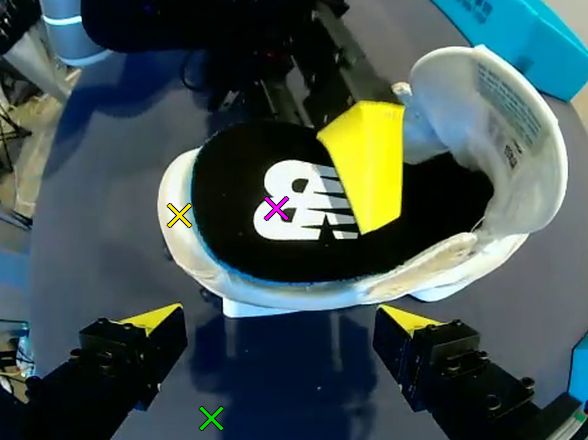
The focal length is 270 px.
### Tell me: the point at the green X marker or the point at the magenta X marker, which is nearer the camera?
The point at the magenta X marker.

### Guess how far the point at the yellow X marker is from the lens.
8.4 cm.

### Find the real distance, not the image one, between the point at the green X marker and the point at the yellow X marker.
17.5 cm.

